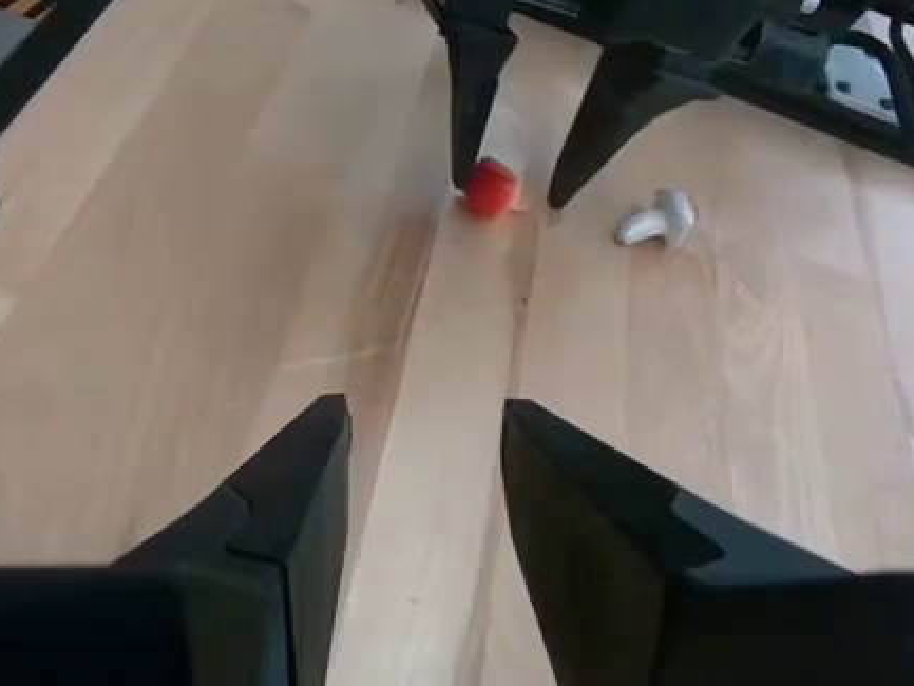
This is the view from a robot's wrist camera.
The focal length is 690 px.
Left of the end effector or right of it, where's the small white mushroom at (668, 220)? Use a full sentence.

Relative to the gripper, the small white mushroom at (668, 220) is on the right.

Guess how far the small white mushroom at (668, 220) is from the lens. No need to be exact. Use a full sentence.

The camera depth at the small white mushroom at (668, 220) is 32 centimeters.

